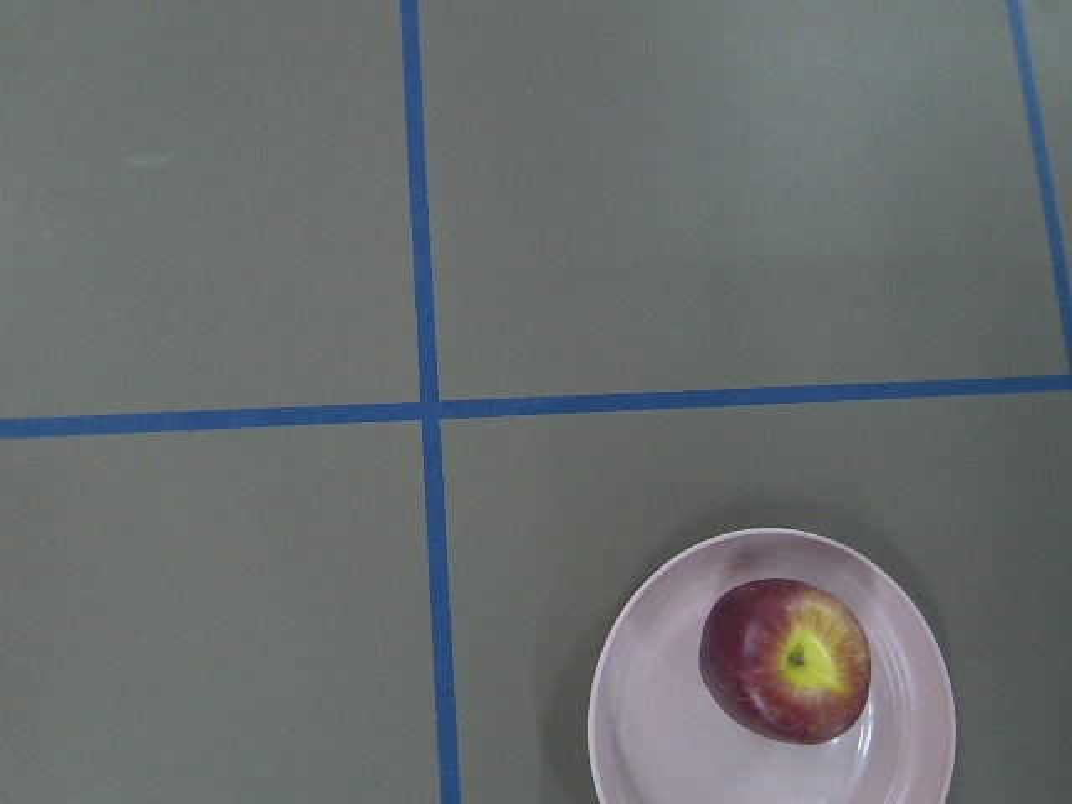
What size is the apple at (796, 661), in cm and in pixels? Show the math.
Actual span: about 8.0 cm
Edges: (700, 645), (870, 674)
Apparent span = sqrt((870 - 700)^2 + (674 - 645)^2) = 172 px
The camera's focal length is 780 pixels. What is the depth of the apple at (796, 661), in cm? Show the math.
Depth = focal length * actual span / apparent span = 780 * 8.0 / 172 = 36.3 cm
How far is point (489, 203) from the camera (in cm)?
42.4
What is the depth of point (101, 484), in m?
0.378
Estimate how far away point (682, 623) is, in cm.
40.0
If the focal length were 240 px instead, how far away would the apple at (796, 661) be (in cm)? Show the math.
Depth = focal length * actual span / apparent span = 240 * 8.0 / 172 = 11.2 cm
